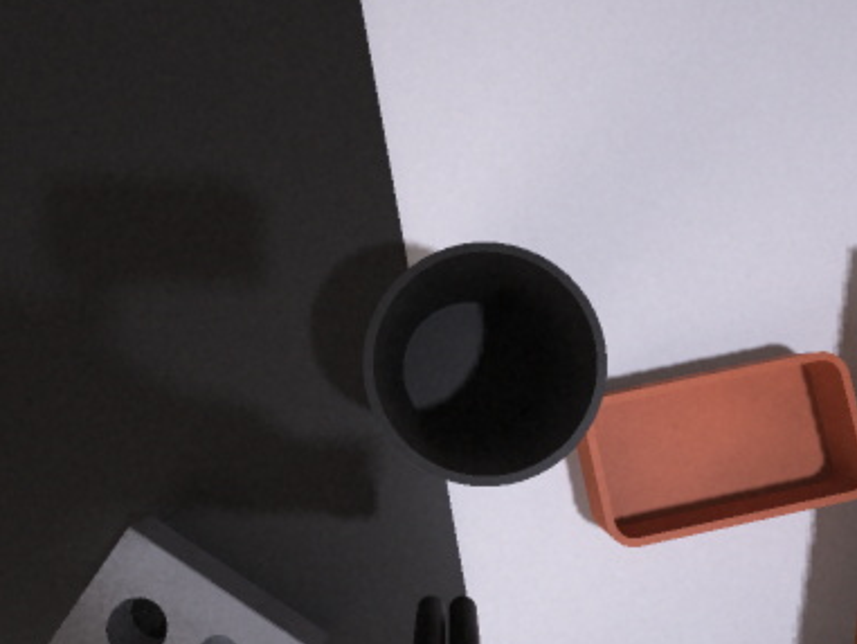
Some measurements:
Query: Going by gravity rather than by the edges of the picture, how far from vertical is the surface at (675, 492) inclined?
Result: about 90°
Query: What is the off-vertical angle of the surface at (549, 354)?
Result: about 5°
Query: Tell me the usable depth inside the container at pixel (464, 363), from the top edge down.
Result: about 6cm
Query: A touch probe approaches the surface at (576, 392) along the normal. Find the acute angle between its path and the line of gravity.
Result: about 89°
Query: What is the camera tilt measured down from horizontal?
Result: about 83°
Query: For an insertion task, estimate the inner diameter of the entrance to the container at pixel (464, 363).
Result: about 6cm
